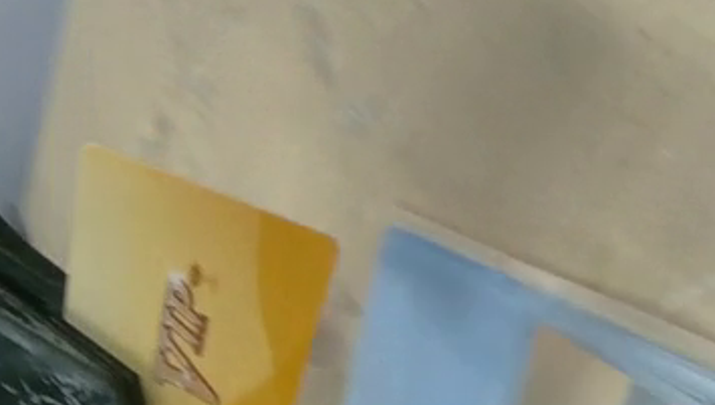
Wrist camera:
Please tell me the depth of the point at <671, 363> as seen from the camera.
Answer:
19.7 centimetres
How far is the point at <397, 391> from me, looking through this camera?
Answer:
27.7 centimetres
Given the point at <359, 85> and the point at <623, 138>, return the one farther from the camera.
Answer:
the point at <359, 85>
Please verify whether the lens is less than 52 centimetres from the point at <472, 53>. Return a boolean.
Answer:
true
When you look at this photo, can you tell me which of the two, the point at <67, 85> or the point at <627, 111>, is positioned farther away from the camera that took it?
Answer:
the point at <67, 85>
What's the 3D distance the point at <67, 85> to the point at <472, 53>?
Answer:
38.5 centimetres
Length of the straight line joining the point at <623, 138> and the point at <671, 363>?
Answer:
5.7 centimetres
